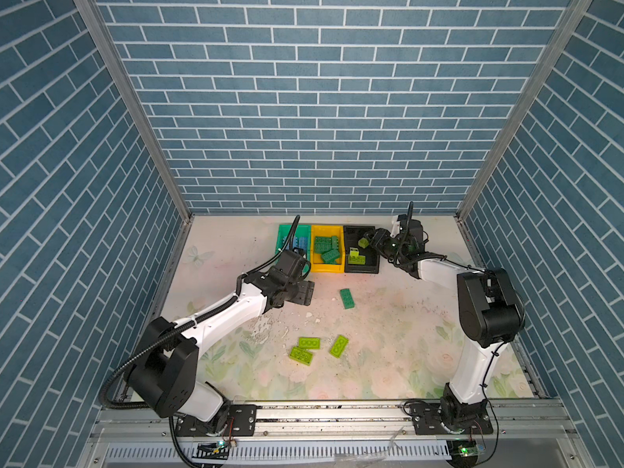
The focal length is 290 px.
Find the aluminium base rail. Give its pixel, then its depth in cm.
(292, 436), 74.1 cm
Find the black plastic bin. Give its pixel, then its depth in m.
(354, 234), 1.156 m
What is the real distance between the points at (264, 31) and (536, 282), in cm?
104.7
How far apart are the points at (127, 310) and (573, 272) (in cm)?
123.4
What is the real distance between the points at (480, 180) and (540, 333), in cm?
57.0
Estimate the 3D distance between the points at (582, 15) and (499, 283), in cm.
72.9
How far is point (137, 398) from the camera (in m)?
0.79
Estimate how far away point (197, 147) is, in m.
1.02
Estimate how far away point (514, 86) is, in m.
0.87
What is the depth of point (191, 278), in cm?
105.2
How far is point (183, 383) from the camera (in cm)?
43.6
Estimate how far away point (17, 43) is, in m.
0.55
